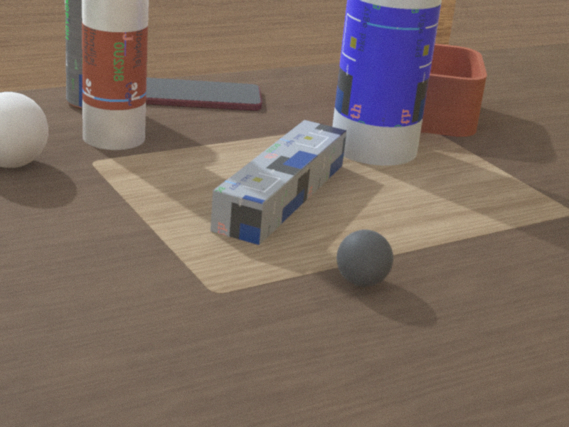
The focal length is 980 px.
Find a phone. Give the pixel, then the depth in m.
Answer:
[203,94], 1.067 m

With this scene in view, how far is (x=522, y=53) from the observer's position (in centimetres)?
135.5

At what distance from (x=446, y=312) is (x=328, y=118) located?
38.9cm

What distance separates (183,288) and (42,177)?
0.724 ft

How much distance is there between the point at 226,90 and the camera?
42.75 inches

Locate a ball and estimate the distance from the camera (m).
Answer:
[365, 257], 0.715 m

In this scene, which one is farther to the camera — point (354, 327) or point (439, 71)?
point (439, 71)

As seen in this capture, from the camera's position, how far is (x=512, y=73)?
1.264 meters

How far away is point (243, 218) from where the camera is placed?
30.69 inches

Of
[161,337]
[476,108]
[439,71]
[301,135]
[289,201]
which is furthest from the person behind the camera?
[439,71]

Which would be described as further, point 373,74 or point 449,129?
point 449,129

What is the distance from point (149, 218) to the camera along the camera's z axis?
81.0 centimetres

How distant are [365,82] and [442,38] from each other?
5.406 feet

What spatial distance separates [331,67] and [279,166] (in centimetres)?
41.8

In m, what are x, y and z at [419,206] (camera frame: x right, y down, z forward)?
(0.122, -0.007, 0.878)

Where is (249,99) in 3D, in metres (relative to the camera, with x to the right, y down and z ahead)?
(-0.038, -0.123, 1.063)

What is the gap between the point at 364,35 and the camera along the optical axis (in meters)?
0.905

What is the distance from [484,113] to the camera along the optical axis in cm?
111.7

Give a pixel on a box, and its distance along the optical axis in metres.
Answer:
(277, 182), 0.804 metres

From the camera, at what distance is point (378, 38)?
35.42 inches
